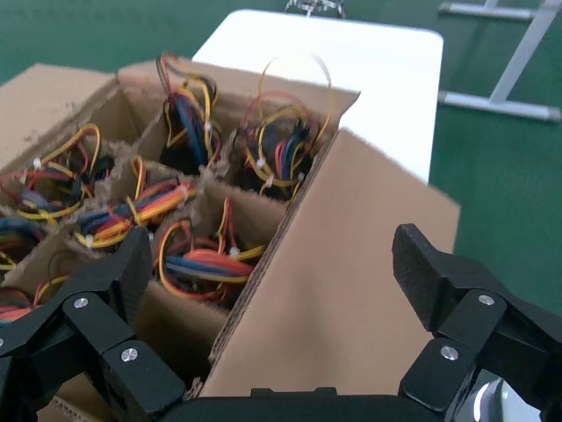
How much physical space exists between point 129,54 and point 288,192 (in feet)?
7.22

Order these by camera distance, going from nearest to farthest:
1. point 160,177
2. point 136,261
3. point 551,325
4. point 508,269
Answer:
1. point 551,325
2. point 136,261
3. point 160,177
4. point 508,269

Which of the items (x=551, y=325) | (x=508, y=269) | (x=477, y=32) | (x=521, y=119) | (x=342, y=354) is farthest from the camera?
(x=477, y=32)

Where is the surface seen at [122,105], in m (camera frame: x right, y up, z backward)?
(-0.179, 0.118, -0.416)

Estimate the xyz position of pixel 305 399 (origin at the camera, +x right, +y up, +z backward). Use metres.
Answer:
(0.004, -0.035, -0.072)

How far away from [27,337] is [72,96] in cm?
36.9

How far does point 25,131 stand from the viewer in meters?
0.35

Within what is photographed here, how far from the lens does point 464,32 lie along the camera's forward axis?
7.538 ft

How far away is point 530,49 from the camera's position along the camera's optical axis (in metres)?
1.56

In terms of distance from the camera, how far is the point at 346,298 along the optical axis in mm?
261

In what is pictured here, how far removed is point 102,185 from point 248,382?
0.708 ft

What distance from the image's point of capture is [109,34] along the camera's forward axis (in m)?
2.26

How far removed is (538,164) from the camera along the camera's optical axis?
1.60m

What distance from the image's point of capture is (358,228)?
0.965 feet

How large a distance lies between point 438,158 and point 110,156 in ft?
4.80

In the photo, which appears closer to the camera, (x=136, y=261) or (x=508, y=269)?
(x=136, y=261)

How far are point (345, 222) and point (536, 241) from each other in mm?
1347

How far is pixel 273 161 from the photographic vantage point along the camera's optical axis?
0.34m

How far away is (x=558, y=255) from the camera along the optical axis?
1336mm

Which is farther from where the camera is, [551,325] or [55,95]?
[55,95]

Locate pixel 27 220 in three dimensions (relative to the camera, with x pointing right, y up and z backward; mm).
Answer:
(-206, -7, -291)

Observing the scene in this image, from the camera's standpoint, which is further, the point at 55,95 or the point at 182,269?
the point at 55,95

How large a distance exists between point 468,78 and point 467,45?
13.56 inches
